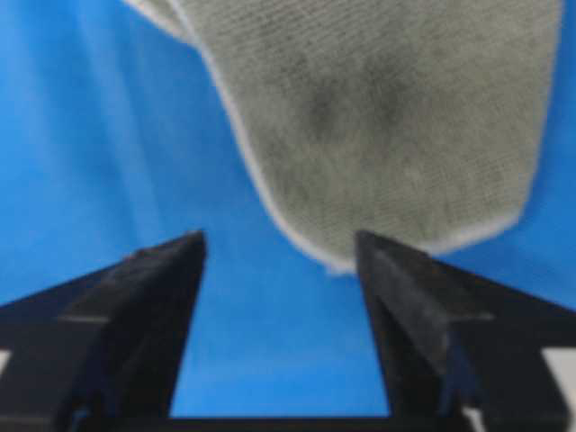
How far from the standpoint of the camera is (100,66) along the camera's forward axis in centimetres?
20.0

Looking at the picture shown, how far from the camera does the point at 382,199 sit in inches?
7.73

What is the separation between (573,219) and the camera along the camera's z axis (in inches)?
7.69

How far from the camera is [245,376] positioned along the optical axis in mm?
212

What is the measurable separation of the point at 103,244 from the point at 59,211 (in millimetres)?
20

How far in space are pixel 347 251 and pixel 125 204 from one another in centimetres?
7.9

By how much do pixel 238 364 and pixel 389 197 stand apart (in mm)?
80

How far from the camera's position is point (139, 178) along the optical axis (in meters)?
0.203

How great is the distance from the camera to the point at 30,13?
0.656 feet

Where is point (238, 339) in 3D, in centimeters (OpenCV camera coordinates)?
(-1.6, 4.1, 21.0)

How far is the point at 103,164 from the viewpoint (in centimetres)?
20.4

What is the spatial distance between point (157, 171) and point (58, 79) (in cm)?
4.7

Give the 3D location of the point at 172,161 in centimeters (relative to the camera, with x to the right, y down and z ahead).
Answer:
(-3.9, -2.2, 20.2)

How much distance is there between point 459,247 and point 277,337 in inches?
2.77

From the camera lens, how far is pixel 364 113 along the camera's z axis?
7.56 inches

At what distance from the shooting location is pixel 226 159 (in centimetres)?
20.1

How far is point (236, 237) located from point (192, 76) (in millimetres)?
57

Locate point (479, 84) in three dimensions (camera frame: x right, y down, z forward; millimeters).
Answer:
(63, -45, 189)
